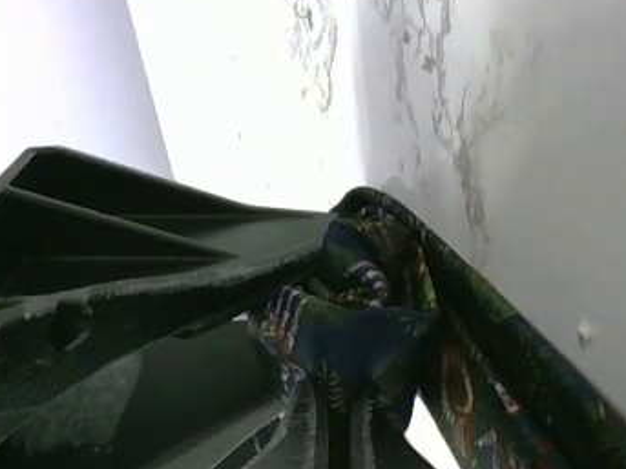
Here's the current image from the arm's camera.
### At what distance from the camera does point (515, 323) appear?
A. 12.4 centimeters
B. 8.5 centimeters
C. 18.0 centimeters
A. 12.4 centimeters

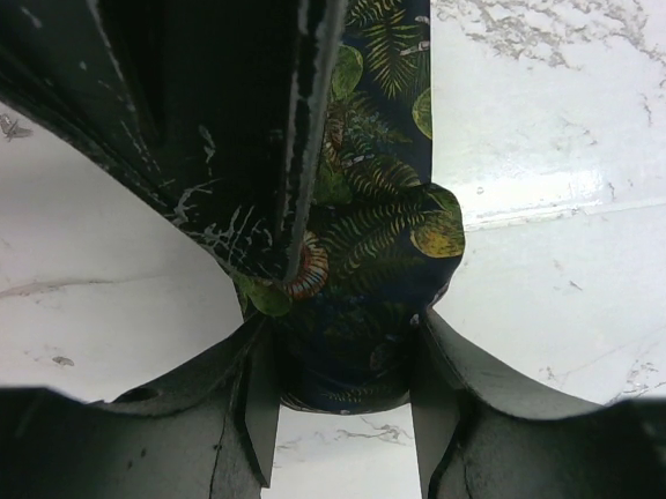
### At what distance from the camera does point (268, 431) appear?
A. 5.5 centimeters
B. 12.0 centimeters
B. 12.0 centimeters

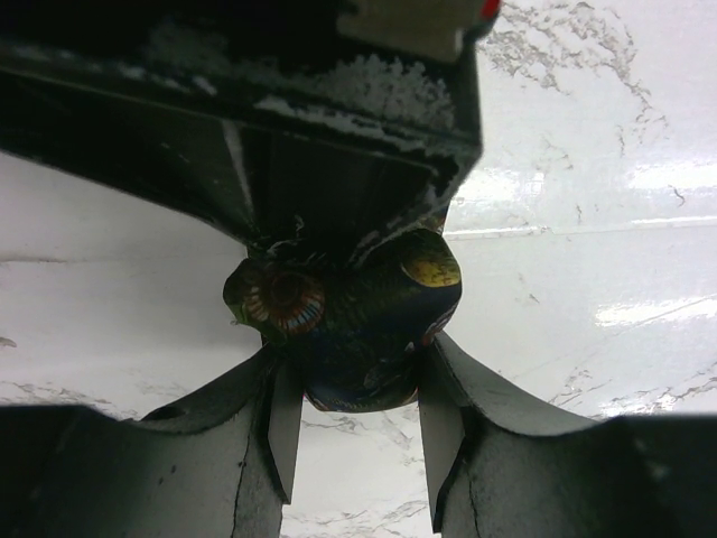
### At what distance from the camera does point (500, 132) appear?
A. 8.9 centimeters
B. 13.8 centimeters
B. 13.8 centimeters

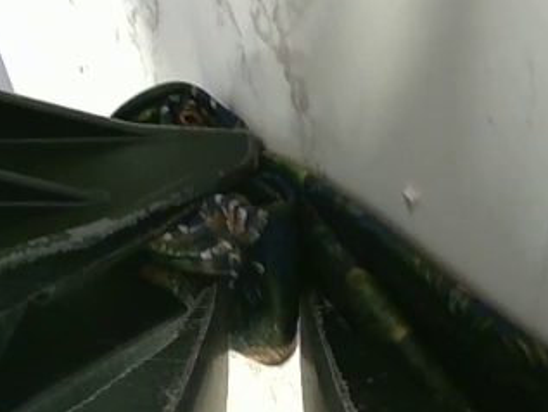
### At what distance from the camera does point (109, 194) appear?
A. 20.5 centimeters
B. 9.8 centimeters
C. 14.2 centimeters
C. 14.2 centimeters

